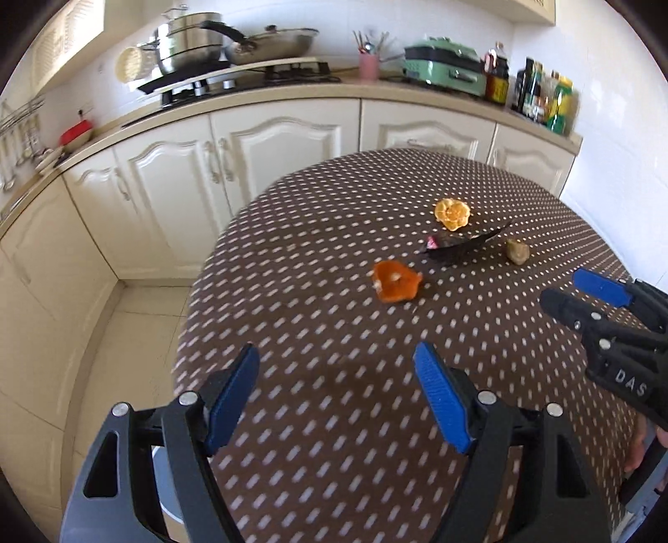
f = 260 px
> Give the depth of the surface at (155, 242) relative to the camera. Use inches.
Maybe 33.6 inches.
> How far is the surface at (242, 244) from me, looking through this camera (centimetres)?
That's 20.8 centimetres.
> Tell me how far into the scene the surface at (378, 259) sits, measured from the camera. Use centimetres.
The surface at (378, 259) sits about 19.8 centimetres away.
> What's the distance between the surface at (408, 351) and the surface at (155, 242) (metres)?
roughly 1.071 metres
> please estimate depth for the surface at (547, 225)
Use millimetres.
The camera is 247 millimetres from the surface at (547, 225).
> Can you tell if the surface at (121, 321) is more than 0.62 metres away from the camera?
Yes.
